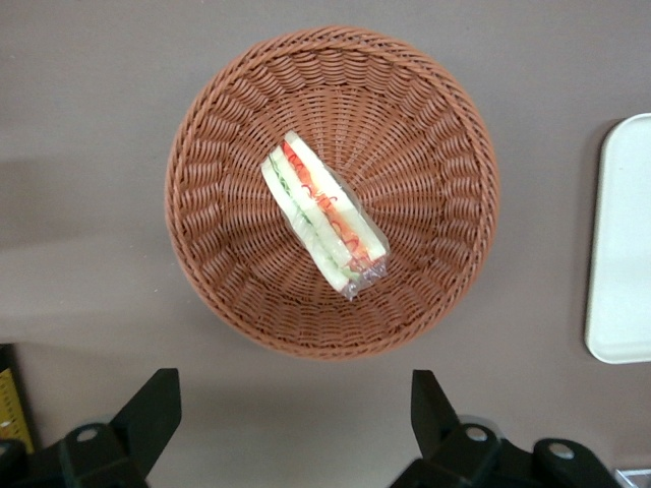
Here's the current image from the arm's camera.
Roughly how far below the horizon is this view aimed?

roughly 76°

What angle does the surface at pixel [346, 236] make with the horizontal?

roughly 37°

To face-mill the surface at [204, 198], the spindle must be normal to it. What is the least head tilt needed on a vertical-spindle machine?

roughly 63°

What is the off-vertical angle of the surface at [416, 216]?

roughly 87°

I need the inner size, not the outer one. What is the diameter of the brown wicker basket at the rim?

roughly 0.27 m

